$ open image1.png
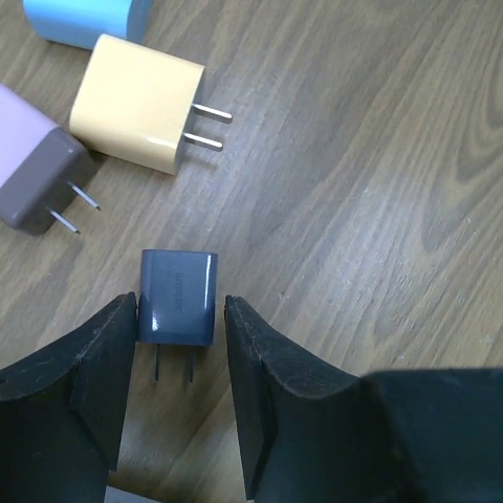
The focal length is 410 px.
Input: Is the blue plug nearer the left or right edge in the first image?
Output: left
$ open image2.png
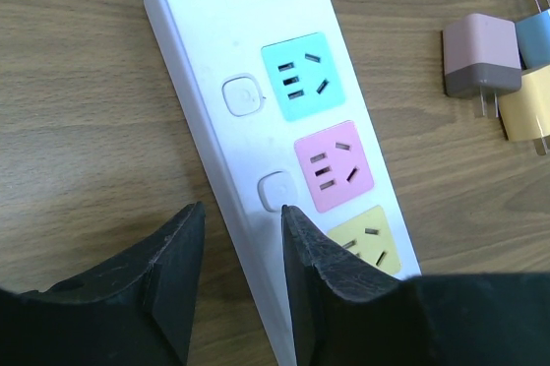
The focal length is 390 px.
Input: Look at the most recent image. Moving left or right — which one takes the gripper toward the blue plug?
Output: right
